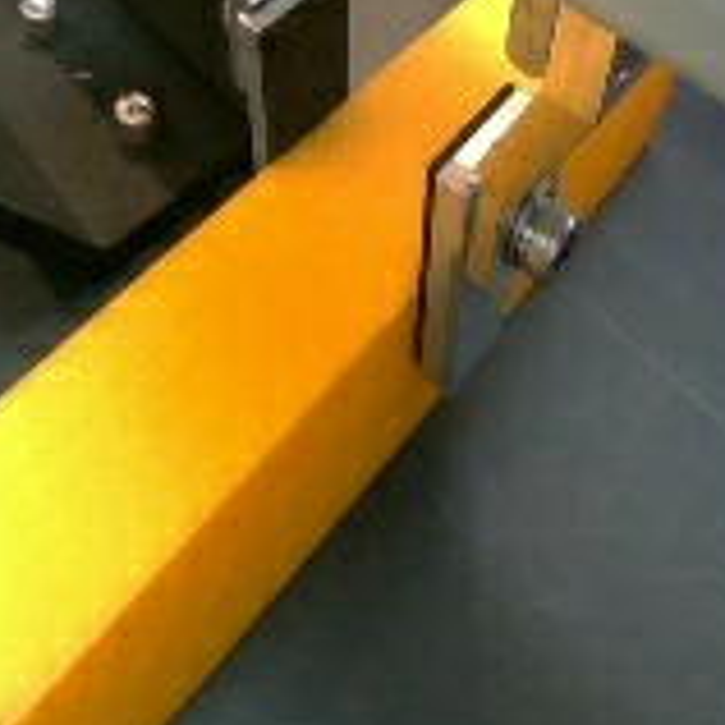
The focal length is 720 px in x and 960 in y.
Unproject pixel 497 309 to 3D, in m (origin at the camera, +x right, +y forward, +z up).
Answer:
(0.024, 0.128, 0.007)

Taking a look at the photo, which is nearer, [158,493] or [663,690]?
[158,493]

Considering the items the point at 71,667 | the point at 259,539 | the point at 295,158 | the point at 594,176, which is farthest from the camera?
the point at 594,176

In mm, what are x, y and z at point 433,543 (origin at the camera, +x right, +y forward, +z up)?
(14, 145, -28)

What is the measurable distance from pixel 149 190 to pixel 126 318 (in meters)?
0.071

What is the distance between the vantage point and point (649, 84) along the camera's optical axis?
18.0 cm

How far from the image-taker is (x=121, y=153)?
0.189m

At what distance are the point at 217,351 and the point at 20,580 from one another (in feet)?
0.131

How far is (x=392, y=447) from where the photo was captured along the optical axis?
0.498ft

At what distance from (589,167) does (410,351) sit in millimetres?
66

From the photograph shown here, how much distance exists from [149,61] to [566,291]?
127mm

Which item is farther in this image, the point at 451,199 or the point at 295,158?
the point at 295,158

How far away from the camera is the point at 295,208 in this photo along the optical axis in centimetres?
13.4

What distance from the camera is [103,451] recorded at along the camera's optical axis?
0.351 ft

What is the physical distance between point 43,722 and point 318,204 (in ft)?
0.263

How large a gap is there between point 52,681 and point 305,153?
8.5 cm

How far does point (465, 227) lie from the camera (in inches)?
4.33

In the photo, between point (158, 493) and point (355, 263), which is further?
point (355, 263)

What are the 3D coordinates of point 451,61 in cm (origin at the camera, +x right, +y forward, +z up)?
(1.9, 15.8, 4.8)

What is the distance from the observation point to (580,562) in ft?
0.474

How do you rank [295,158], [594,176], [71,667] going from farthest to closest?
[594,176], [295,158], [71,667]

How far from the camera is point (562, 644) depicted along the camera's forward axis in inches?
5.35

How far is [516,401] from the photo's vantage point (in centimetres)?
16.3
